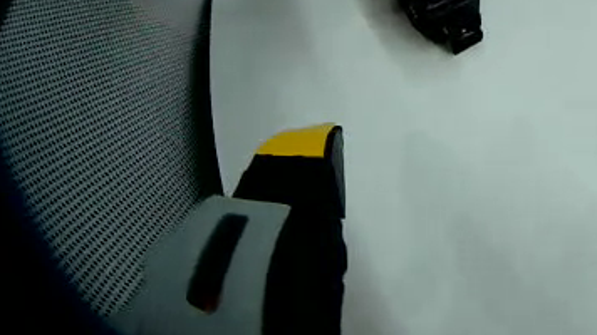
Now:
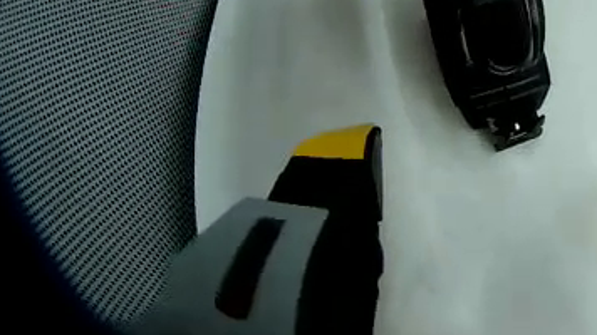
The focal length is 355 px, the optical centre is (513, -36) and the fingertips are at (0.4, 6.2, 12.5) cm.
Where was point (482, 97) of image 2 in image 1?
[435, 9]
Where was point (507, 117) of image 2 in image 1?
[455, 24]
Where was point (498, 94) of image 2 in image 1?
[445, 5]
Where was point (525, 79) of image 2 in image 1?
out of view
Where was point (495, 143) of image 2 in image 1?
[451, 47]
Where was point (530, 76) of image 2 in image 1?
out of view
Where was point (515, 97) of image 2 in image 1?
[457, 6]
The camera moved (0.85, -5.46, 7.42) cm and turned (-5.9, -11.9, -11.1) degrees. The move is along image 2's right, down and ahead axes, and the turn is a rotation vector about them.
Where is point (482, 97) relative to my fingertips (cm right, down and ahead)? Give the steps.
In image 1: (435, 9)
Lens distortion: small
Corrected for the turn = (435, 9) rotated by (5.9, 11.9, 11.1) degrees = (506, -37)
Parallax in y = -37 - 97 = -134 px
Pixels from centre = -37 - (-36) = -1 px
Depth = (focal length * move down - pixels from centre * move ahead) / parallax = (355 * (-5.46) - (-1) * 7.42) / (-134) = (-1938.3 - (-7.42)) / (-134) = -1930.88 / (-134) = 14.4 cm
Right of the camera: about -1.3 cm
Down from the camera: about 5.7 cm
From the fingertips = (right, down, depth) - fingertips = (-1.3, 5.7, 14.4) - (0.4, 6.2, 12.5) = (-1.7, -0.5, 1.9) cm
Would the fingertips close on that exact spot? no
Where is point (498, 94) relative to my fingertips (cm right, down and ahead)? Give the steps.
In image 1: (445, 5)
Lens distortion: small
Corrected for the turn = (445, 5) rotated by (5.9, 11.9, 11.1) degrees = (516, -39)
Parallax in y = -39 - 94 = -133 px
Pixels from centre = -39 - (-36) = -3 px
Depth = (focal length * move down - pixels from centre * move ahead) / parallax = (355 * (-5.46) - (-3) * 7.42) / (-133) = (-1938.3 - (-22.26)) / (-133) = -1916.04 / (-133) = 14.4 cm
Right of the camera: about -0.6 cm
Down from the camera: about 5.6 cm
From the fingertips = (right, down, depth) - fingertips = (-0.6, 5.6, 14.4) - (0.4, 6.2, 12.5) = (-1.0, -0.6, 1.9) cm
Would the fingertips close on that exact spot? no
